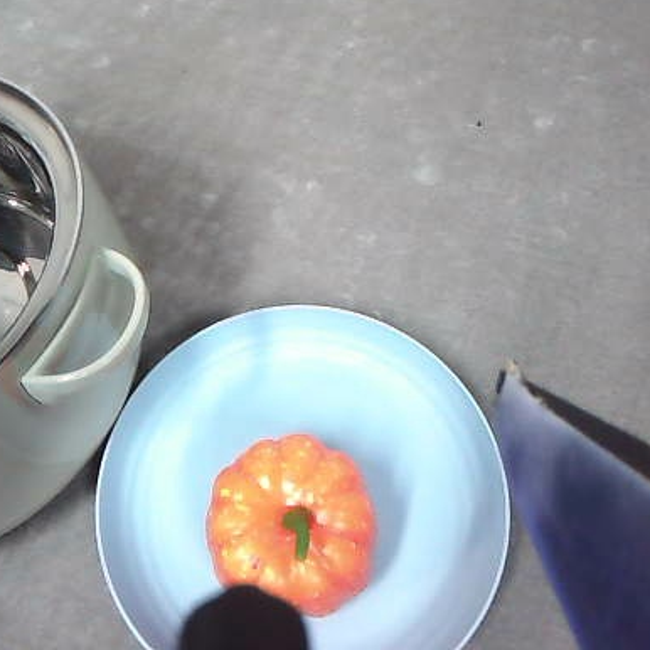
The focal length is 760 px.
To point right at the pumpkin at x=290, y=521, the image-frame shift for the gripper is down.
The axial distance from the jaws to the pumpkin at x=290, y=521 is 15 cm.
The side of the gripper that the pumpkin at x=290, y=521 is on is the right.
